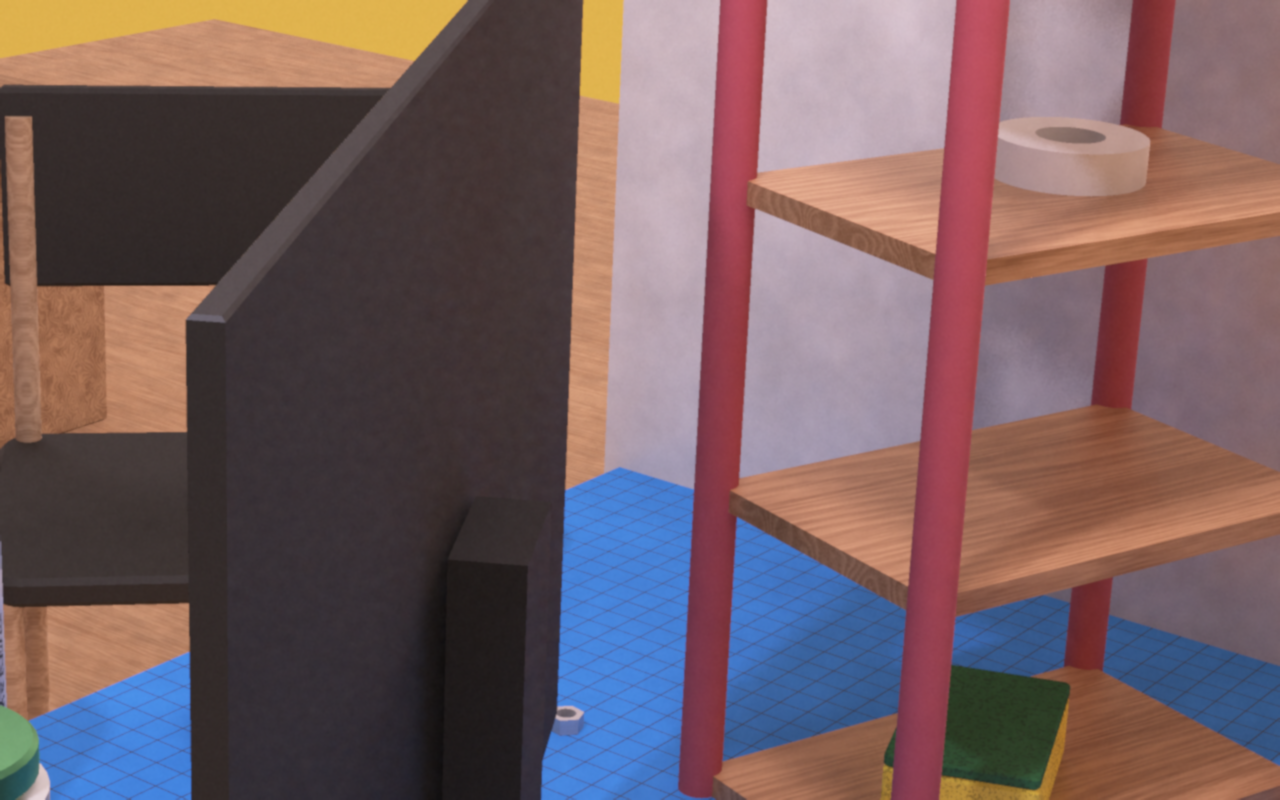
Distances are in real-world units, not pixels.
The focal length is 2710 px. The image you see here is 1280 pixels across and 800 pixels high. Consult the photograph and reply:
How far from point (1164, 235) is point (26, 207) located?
1932 millimetres

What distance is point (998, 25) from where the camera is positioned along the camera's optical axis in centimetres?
104.6

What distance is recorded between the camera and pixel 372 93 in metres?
2.90

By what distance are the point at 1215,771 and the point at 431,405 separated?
0.66 m

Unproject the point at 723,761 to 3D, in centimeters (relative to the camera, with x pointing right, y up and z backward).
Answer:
(4.0, -17.4, -130.8)

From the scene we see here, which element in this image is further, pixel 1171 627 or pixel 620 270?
pixel 620 270

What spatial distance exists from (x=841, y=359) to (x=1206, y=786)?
1.276 feet

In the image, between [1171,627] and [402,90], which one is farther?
[1171,627]

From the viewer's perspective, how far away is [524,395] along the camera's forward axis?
100.5 cm

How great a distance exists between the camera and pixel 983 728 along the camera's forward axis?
1.27 m

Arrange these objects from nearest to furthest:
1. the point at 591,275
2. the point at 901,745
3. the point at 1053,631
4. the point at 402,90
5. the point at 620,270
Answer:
the point at 402,90, the point at 901,745, the point at 1053,631, the point at 620,270, the point at 591,275

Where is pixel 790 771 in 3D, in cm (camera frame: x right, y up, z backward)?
(7.2, -17.8, -130.1)

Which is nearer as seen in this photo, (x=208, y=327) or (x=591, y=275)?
(x=208, y=327)

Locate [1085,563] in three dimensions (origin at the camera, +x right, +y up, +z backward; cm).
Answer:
(19.4, -7.1, -118.2)

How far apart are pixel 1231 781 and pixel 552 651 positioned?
1.190ft

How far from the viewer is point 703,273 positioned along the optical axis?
1.64m

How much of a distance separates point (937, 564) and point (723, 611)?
17.2 cm

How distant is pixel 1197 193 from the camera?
1211mm

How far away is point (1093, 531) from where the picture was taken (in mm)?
1216

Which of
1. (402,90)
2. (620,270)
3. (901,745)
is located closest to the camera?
(402,90)

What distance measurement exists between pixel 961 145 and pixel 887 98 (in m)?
0.48

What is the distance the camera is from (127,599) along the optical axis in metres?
2.62

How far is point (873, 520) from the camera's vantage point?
1217 mm
